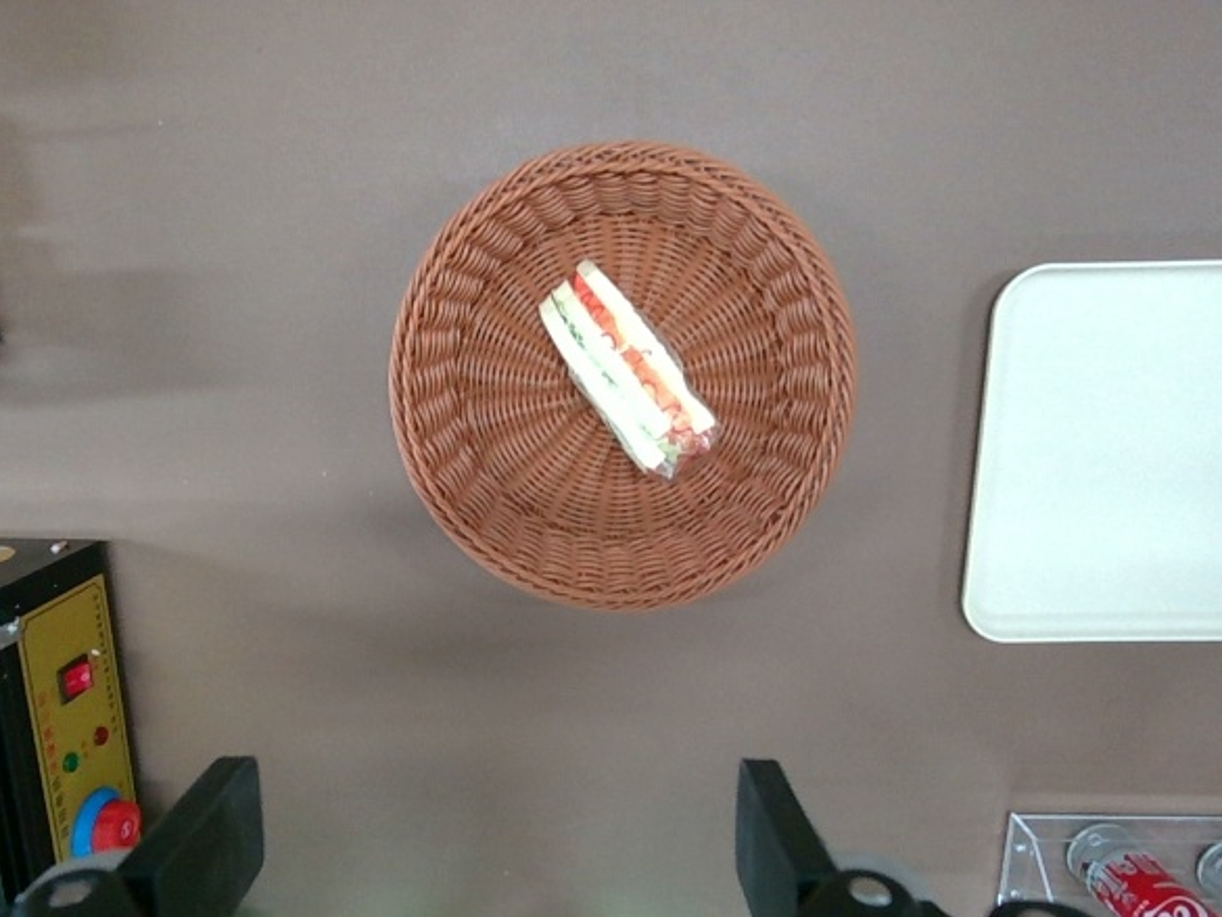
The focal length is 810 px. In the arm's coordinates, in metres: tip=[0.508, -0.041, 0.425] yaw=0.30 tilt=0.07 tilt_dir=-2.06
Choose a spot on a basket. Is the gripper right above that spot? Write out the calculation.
Basket: pixel (498, 481)
Where the gripper would land: (572, 462)
Offset right in the picture ≈ -0.053 m
Offset up in the picture ≈ -0.014 m
Picture right, in the arm's axes = (cos(yaw), sin(yaw)) = (cos(0.30), sin(0.30)) = (0.955, 0.296)
Picture up, in the arm's axes = (-sin(yaw), cos(yaw)) = (-0.296, 0.955)
Move = offset right * picture right + offset up * picture up = -0.053 * (0.955, 0.296) + (-0.014) * (-0.296, 0.955) = (-0.046, -0.029) m
New position = tip + move = (0.508, -0.041) + (-0.046, -0.029) = (0.462, -0.070) m
Distance to move = sqrt((-0.046)^2 + (-0.029)^2) = 0.054 m
Lined up (within 0.02 m)? 0.054 >= 0.02, so no
